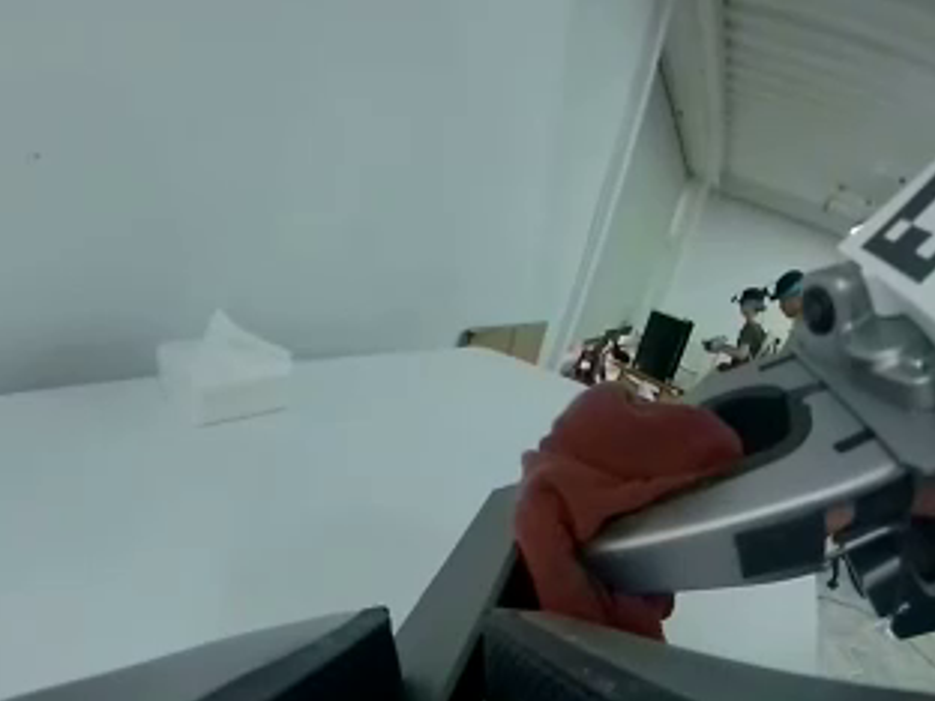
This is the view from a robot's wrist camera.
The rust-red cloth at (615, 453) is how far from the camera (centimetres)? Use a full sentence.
The camera sees the rust-red cloth at (615, 453) at a depth of 14.6 centimetres.
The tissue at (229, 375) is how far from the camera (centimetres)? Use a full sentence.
The camera sees the tissue at (229, 375) at a depth of 37.0 centimetres.
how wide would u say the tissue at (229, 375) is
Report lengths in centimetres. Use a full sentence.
The width of the tissue at (229, 375) is 11.3 centimetres.
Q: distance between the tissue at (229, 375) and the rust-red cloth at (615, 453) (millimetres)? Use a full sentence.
In the real scene, the tissue at (229, 375) and the rust-red cloth at (615, 453) are separated by 328 millimetres, point to point.
